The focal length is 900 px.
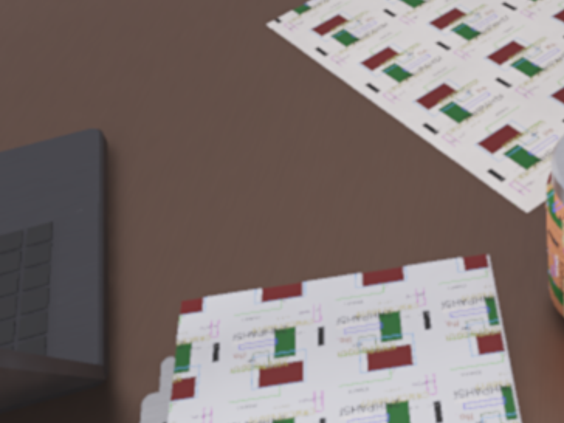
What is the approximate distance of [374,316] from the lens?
447mm

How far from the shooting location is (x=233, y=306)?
47.5 cm

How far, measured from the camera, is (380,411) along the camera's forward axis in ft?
1.334

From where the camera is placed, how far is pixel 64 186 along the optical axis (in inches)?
24.27

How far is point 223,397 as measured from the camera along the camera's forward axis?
43.5 cm

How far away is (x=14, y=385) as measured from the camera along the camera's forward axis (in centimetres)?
43.1

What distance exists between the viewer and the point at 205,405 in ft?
1.426
